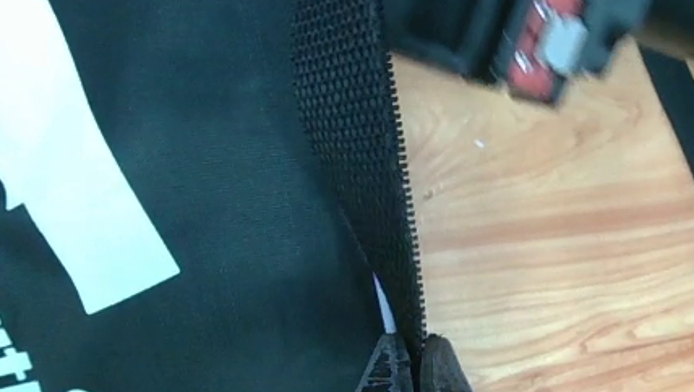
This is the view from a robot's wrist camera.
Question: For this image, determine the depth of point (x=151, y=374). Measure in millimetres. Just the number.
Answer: 221

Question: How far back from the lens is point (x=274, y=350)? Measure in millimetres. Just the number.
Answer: 227

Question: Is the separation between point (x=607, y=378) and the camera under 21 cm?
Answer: no

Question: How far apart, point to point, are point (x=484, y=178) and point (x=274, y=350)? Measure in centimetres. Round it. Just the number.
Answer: 10

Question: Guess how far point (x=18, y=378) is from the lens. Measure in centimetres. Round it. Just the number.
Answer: 21

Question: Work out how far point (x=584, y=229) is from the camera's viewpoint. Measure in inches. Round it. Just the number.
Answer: 11

